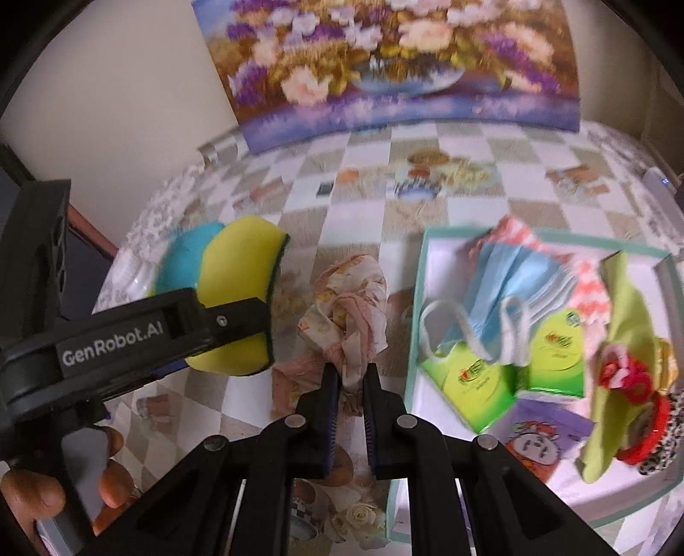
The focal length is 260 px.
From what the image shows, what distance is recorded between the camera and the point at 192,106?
41.0 centimetres

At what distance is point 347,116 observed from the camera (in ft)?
1.131

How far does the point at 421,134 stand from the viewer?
0.308m

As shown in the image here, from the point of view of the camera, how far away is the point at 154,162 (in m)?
0.568

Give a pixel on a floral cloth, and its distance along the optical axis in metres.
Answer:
[348, 308], 0.125 metres

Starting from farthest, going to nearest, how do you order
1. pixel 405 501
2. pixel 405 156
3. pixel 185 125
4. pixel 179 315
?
pixel 185 125, pixel 405 156, pixel 405 501, pixel 179 315

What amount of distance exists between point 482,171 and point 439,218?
0.307 ft

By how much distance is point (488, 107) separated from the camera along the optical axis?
26.7 cm

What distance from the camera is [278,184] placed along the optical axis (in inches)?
13.88

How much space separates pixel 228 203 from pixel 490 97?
1.465ft

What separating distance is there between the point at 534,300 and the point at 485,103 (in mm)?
334

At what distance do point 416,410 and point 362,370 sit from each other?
86 mm

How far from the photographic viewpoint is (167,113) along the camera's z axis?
41.7cm

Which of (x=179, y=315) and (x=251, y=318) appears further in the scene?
(x=251, y=318)

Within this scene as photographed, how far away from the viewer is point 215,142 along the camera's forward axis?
1.520 feet

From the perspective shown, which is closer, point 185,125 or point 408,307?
point 408,307

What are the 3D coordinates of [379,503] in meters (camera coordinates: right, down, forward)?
(0.024, 0.149, 0.151)

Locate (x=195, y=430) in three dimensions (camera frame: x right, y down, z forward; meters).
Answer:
(-0.162, 0.139, 0.222)
